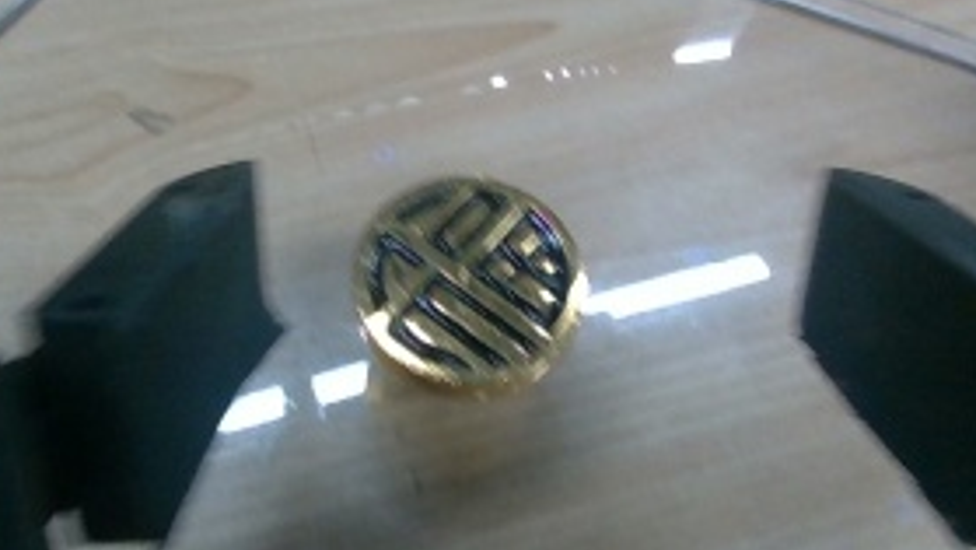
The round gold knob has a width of 31mm.
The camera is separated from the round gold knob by 107mm.
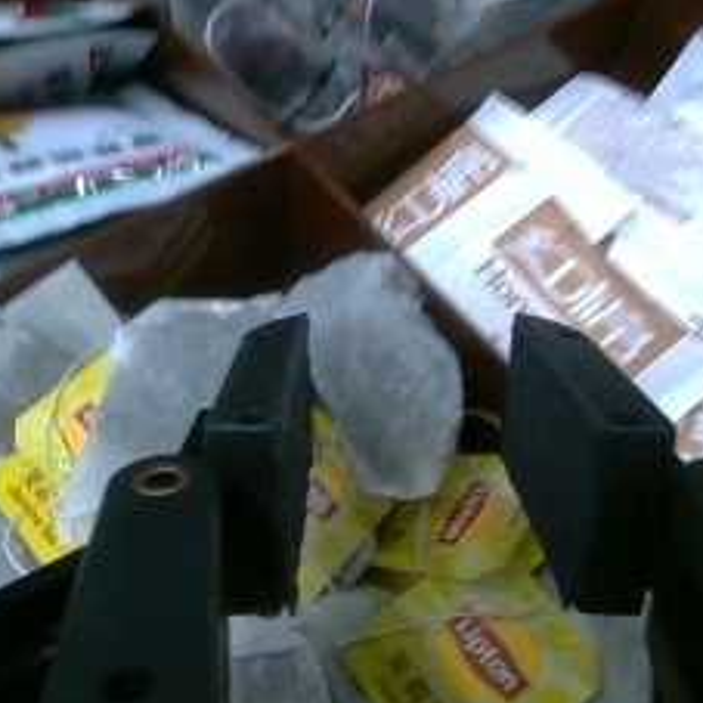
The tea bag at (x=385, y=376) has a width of 23mm.
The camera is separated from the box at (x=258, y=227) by 153mm.
